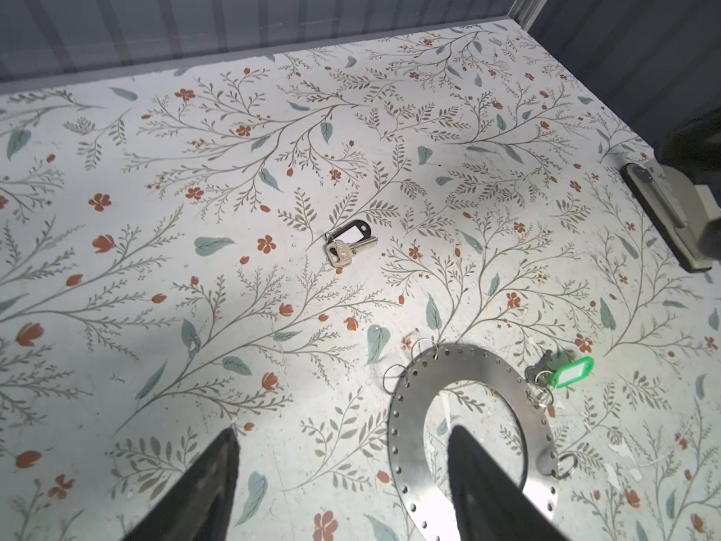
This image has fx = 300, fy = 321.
what is distance of the green tag seen at <572, 372> to the camera
A. 560 millimetres
B. 279 millimetres
C. 1125 millimetres
D. 2261 millimetres
Answer: B
Estimate the camera's range to pixel <103, 114>.
A. 70 millimetres
B. 562 millimetres
C. 281 millimetres
D. 141 millimetres
Answer: C
Is pixel <20, 517> further back in the scene than pixel <689, 396>?
A. Yes
B. No
Answer: B
Estimate depth: the black tag seen at <351, 239>.
A. 290 millimetres
B. 148 millimetres
Answer: A
depth of pixel <216, 97>
A. 224 millimetres
B. 326 millimetres
Answer: B
